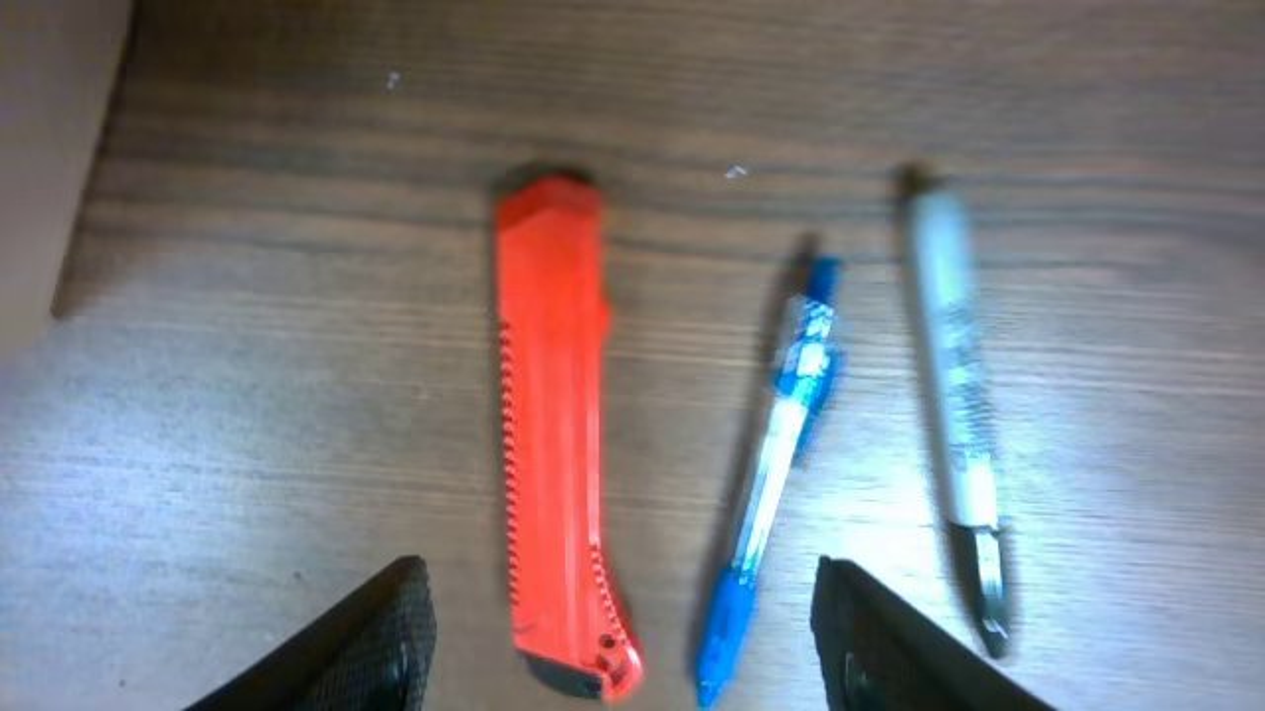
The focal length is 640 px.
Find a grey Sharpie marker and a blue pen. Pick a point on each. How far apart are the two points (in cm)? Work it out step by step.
Grey Sharpie marker: at (963, 437), depth ~ 15.7 cm
Blue pen: at (811, 366), depth ~ 15.5 cm
Difference across the image ~ 4.2 cm
Depth difference = 15.7 - 15.5 = 0.2 cm
Total distance = sqrt(difference across the image**2 + depth difference**2) = sqrt(4.2**2 + 0.2**2) = 4.2 cm
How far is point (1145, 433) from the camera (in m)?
0.165
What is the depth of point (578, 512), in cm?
16.8
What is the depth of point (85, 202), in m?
0.159
